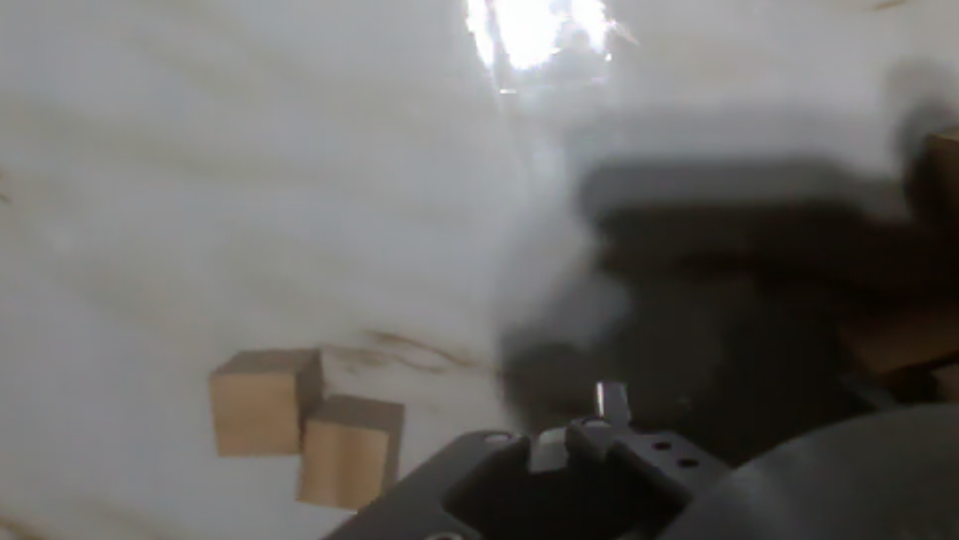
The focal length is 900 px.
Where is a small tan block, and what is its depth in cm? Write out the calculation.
Position in the image: (267, 386)
Opposite edges: (264, 352), (269, 453)
Size in the image = √((269 - 264)² + (453 - 352)²) = 101 px
Actual size ≈ 3.6 cm
Depth = focal length × actual size / size in the image = 900 × 3.6 / 101 = 32.1 cm
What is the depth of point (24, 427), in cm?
34.4
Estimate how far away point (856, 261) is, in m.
0.336
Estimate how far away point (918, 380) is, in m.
0.278
